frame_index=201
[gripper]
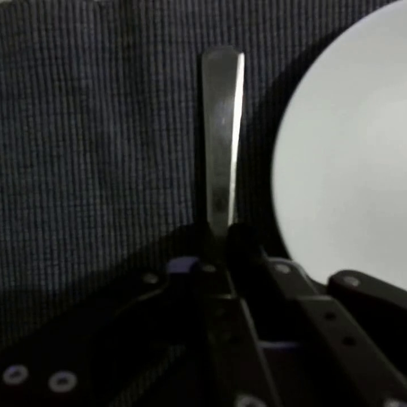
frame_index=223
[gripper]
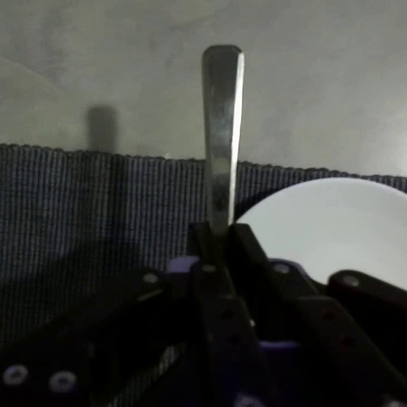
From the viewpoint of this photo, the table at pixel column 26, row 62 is 8.8 inches away.
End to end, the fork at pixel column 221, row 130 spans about 2.9 inches.
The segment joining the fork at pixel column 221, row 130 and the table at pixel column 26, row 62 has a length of 4.8 inches.
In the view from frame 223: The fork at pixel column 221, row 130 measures 0.5 inches across.
